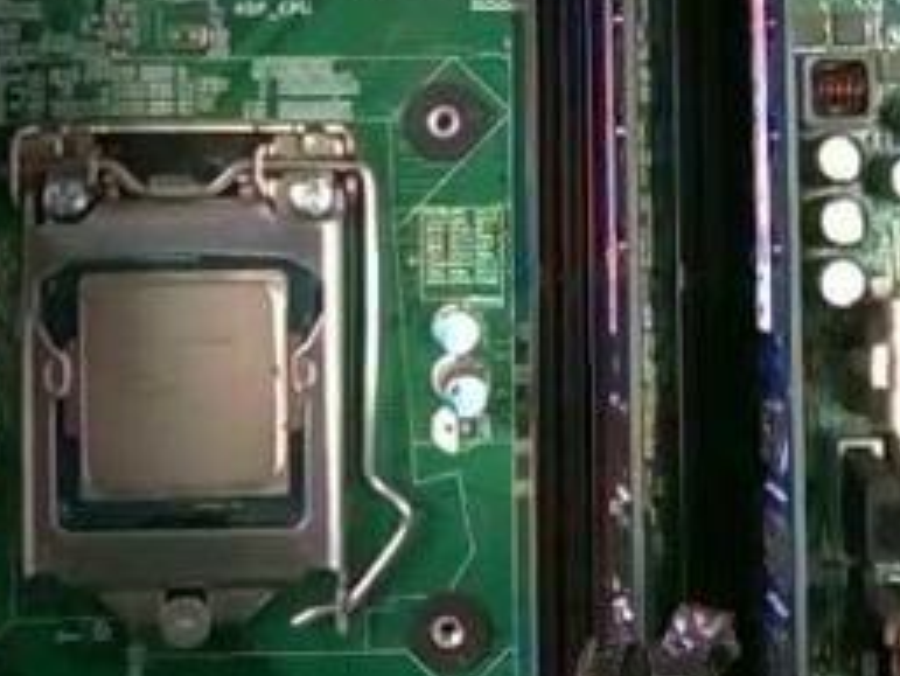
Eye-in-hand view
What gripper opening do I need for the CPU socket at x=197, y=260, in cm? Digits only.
5
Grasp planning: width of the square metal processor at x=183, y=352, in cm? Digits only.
3
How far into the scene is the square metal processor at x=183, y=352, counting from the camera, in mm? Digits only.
200
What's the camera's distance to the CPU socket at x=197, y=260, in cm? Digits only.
20
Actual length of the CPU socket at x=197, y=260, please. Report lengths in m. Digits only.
0.07
